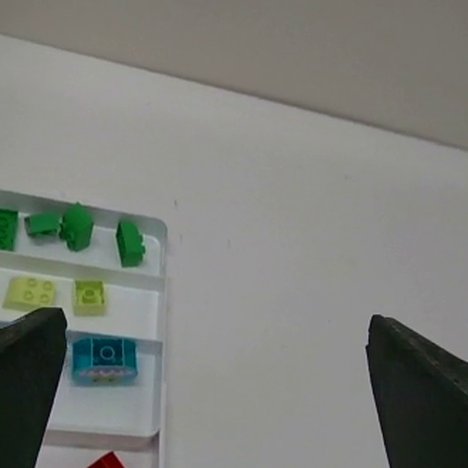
Q: Suppose the lens faces north horizontally: is the teal lego at (104, 359) more to the east or west of the image centre?
A: West
Q: After a pan to centre the teal lego at (104, 359) that stops halfway, on which side of centre does the teal lego at (104, 359) remain, right or left?
A: Left
